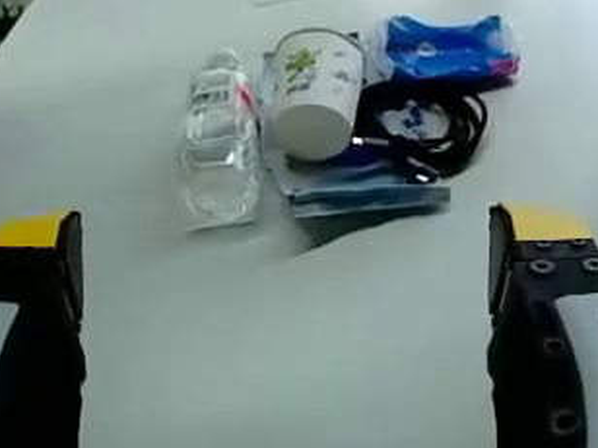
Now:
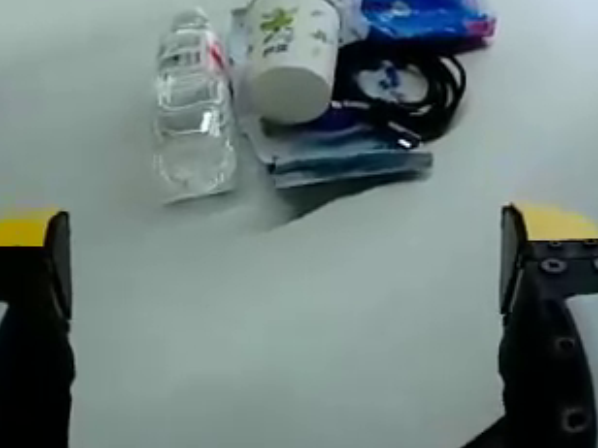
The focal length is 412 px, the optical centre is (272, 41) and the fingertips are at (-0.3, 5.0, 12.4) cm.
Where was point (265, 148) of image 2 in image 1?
[287, 181]
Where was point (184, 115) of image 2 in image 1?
[211, 149]
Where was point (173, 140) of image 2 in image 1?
[200, 172]
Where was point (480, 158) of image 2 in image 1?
[499, 192]
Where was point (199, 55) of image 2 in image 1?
[227, 93]
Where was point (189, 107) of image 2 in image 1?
[216, 141]
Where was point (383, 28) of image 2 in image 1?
[408, 68]
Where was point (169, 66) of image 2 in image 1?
[199, 103]
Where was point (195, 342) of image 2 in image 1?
[207, 360]
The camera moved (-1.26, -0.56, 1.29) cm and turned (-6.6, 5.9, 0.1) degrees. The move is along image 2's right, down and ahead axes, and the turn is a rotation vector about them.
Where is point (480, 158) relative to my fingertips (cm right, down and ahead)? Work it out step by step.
Same point in image 1: (499, 192)
Lens distortion: too large to triangulate
Depth ≈ 24.5 cm
Right of the camera ≈ 14.1 cm
Down from the camera ≈ 7.9 cm
Offset = (right, down, depth) - fingertips = (14.1, 7.9, 24.5) - (-0.3, 5.0, 12.4) = (14.4, 2.9, 12.1) cm
Is that point where the fingertips would close? no
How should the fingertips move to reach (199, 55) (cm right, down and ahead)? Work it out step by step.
Same point in image 1: (227, 93)
Lens distortion: small
With the camera's turn undone = (227, 93) rotated by (6.6, -5.9, -0.1) degrees = (184, 46)
Shift in x = 184 - 199 = -15 px
Pixels from centre = 184 - 272 = -88 px
Depth = (focal length × move right - pixels from centre × move ahead) / shift = (412 × (-1.26) - (-88) × 1.29) / (-15) = (-519.12 - (-113.52)) / (-15) = -405.6 / (-15) = 27.0 cm
Right of the camera = (x - centre x) × depth / focal length = (199 - 272) × 27.0 / 412 = -4.8 cm
Down from the camera = (y - centre y) × depth / focal length = (55 - 41) × 27.0 / 412 = 0.9 cm
Offset = (right, down, depth) - fingertips = (-4.8, 0.9, 27.0) - (-0.3, 5.0, 12.4) = (-4.5, -4.1, 14.6) cm
Is that point where the fingertips would close? no
